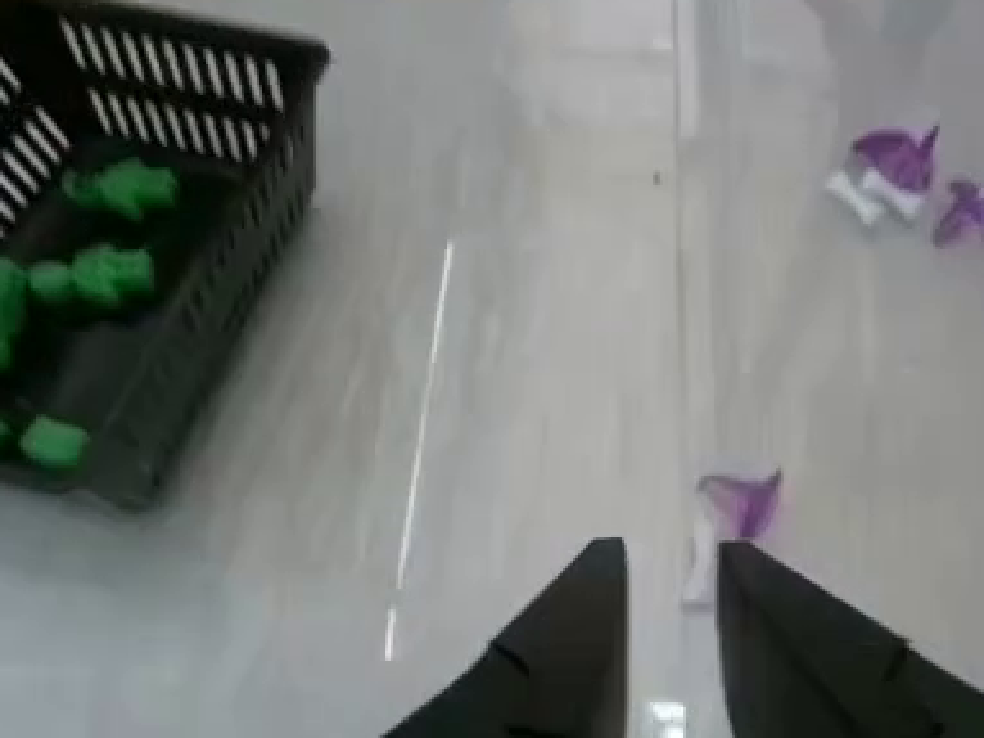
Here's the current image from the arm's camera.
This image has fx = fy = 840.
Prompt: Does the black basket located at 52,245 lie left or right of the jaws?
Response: left

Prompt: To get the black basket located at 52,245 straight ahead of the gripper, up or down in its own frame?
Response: up

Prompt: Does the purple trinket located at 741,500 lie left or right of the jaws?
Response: right

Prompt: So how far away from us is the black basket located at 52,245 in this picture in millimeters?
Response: 270

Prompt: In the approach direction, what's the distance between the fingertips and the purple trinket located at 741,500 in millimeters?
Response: 127

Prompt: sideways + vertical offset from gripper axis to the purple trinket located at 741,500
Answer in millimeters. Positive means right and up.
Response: [31, -47]

